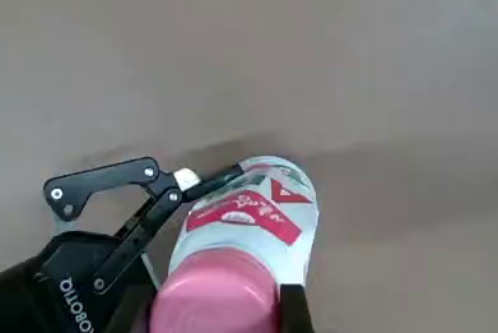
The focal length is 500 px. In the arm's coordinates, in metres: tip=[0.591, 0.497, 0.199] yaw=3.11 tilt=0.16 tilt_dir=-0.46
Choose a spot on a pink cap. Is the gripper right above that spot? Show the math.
Pink cap: pixel (214, 320)
Where the gripper would land: (219, 304)
Gap right in the picture ≈ 0.002 m
Gap up in the picture ≈ 0.002 m
Picture right, in the arm's axes = (cos(yaw), sin(yaw)) = (cos(3.11), sin(3.11)) = (-1.000, 0.032)
Picture up, in the arm's axes = (-sin(yaw), cos(yaw)) = (-0.032, -1.000)
Move = gap right · picture right + gap up · picture up = 0.002 · (-1.000, 0.032) + 0.002 · (-0.032, -1.000) = (-0.002, -0.002) m
Target = tip + move = (0.591, 0.497) + (-0.002, -0.002) = (0.589, 0.495) m
Length of the move = √((-0.002)² + (-0.002)²) = 0.003 m
Lined up (within 0.02 m)? 0.003 < 0.02, so yes
